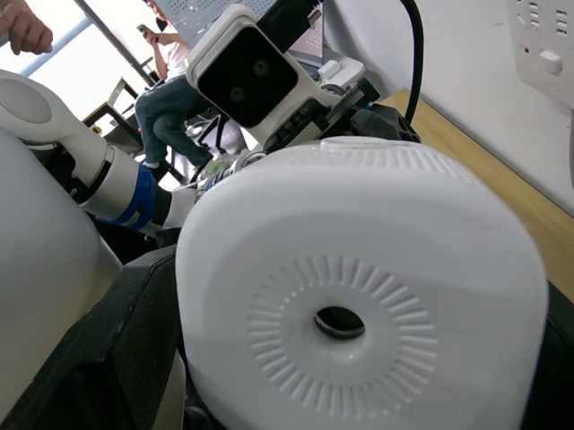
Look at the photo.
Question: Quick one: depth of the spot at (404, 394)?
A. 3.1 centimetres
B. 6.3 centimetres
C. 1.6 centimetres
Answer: B

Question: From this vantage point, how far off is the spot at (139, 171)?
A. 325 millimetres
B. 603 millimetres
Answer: A

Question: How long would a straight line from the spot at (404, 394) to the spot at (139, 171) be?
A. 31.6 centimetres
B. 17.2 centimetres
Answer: A

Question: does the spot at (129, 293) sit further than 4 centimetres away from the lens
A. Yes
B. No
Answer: A

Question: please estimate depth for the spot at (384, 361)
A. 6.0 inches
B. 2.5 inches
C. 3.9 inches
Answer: B

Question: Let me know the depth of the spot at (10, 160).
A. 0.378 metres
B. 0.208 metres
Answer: B

